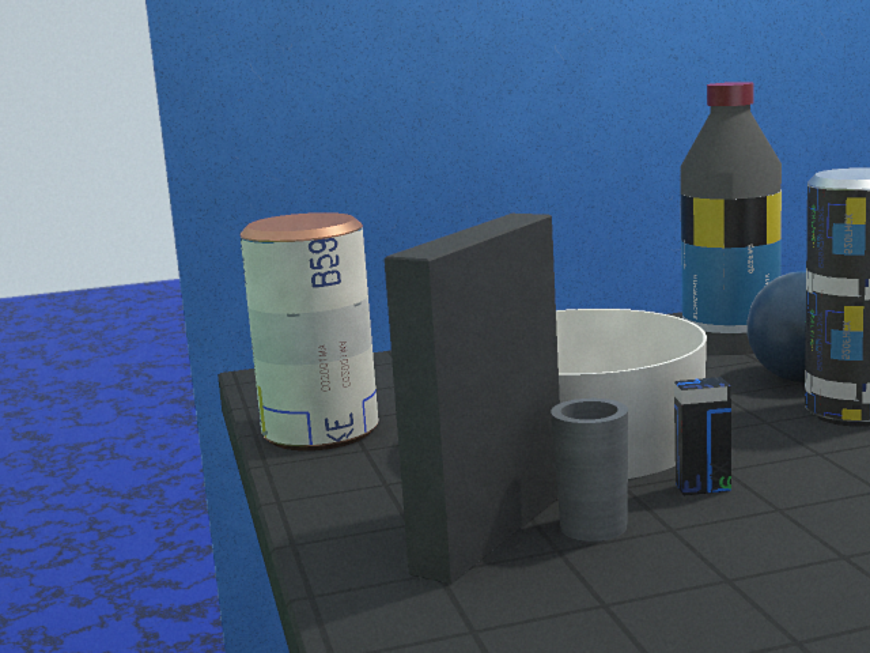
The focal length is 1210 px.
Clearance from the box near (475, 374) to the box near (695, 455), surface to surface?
5.5 cm.

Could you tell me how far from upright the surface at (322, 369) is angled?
0°.

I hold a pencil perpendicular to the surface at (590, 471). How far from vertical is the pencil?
88°.

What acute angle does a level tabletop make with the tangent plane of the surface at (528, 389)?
90°.

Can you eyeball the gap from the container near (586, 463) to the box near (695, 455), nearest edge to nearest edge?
3.7 cm.

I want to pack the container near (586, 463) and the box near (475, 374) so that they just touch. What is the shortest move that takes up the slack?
1.2 cm.

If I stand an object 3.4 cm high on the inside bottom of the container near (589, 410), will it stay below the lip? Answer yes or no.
Yes.

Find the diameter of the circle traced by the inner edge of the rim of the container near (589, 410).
2.5 cm.

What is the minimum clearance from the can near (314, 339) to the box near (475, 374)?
11.8 cm.

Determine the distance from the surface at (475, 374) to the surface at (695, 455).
13.0 cm.

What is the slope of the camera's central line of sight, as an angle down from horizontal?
14°.

